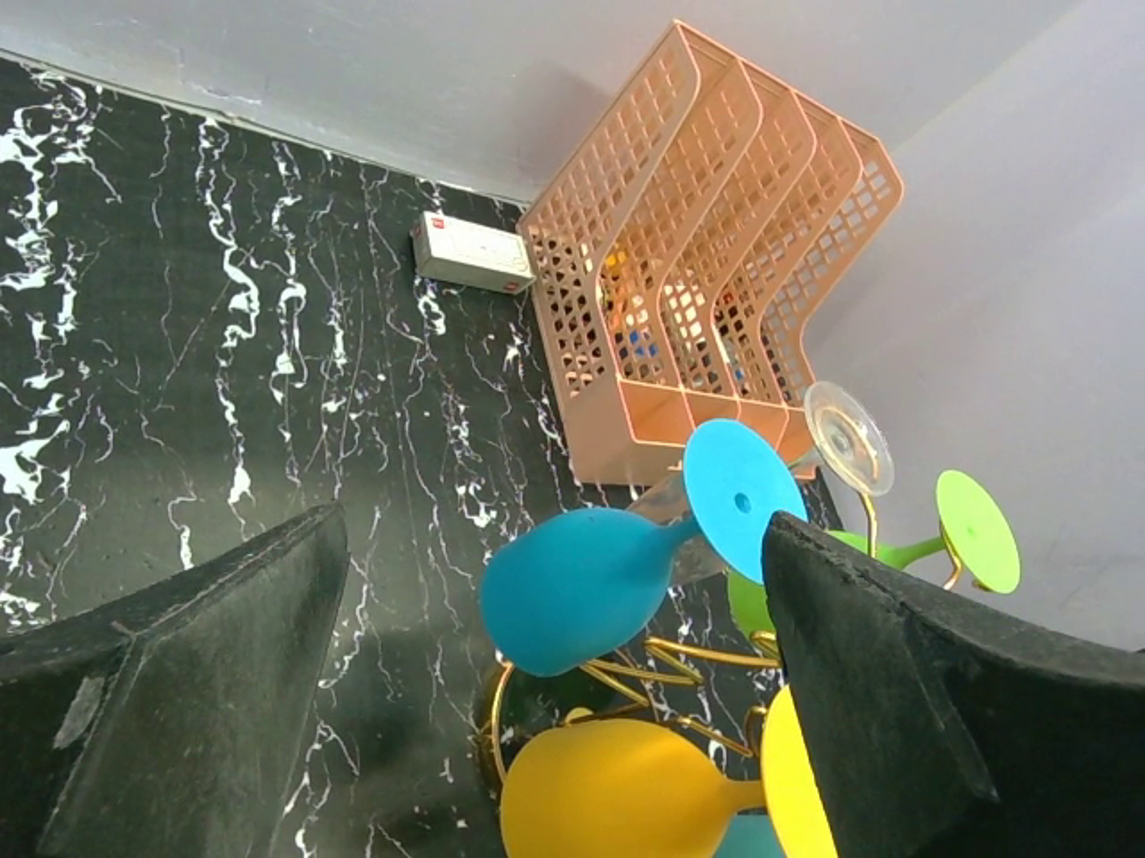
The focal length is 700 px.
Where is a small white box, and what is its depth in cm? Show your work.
Position in the image: (455, 251)
Edges: (413, 241), (531, 265)
Apparent size = √((531 − 413)² + (265 − 241)²) = 120 px
True size ≈ 12.1 cm
Depth = focal length × true size / apparent size = 700 × 12.1 / 120 = 70.6 cm
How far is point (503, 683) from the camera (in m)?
0.510
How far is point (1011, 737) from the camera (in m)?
0.066
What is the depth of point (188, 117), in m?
0.602
